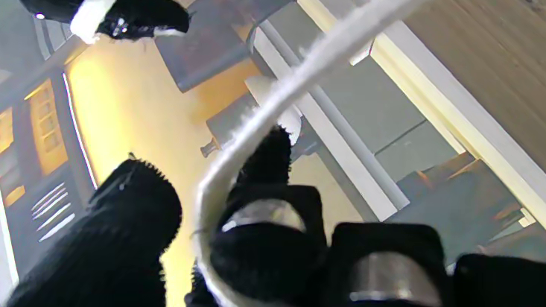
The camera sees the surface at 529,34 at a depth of 294 millimetres.
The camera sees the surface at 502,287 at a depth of 63 millimetres.
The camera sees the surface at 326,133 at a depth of 564 millimetres.
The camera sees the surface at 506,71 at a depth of 361 millimetres.
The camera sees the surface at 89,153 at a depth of 713 millimetres.
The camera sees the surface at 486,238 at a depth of 439 millimetres.
